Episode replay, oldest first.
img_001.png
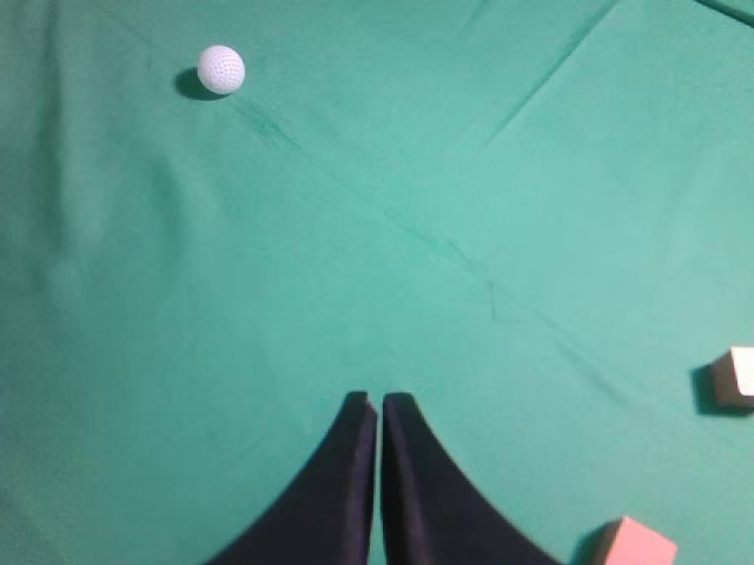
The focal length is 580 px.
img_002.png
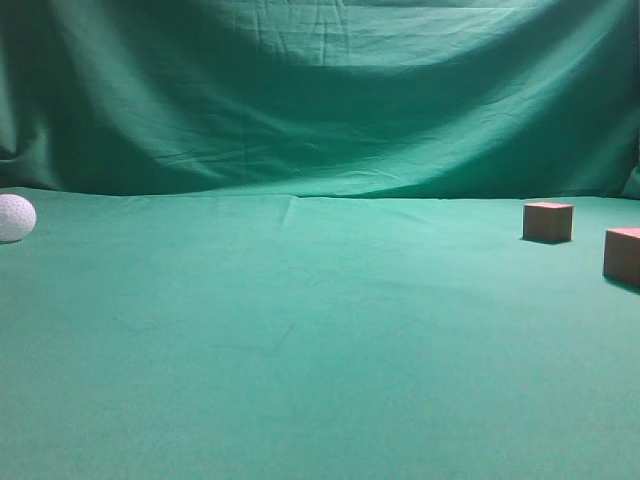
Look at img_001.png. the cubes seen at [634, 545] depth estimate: 31.9 centimeters
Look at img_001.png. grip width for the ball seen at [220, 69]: 4.0 centimeters
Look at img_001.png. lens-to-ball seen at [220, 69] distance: 50.1 centimeters
